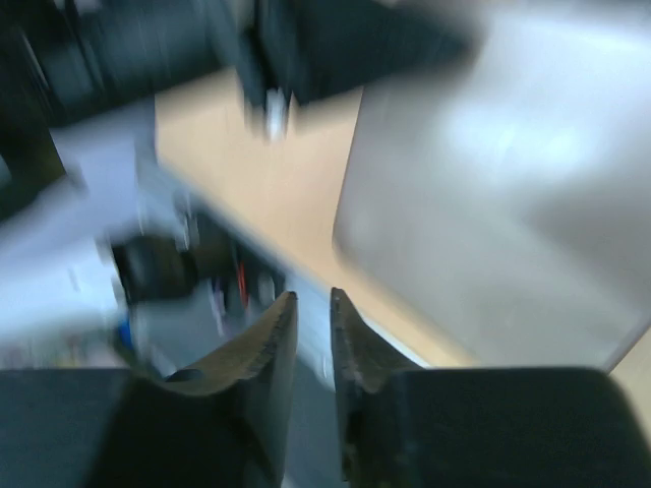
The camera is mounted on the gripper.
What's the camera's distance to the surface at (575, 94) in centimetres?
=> 17.4 centimetres
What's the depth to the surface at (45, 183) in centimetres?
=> 19.7 centimetres
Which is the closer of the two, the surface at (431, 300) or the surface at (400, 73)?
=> The surface at (400, 73)
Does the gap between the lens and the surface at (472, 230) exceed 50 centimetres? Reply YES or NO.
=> NO
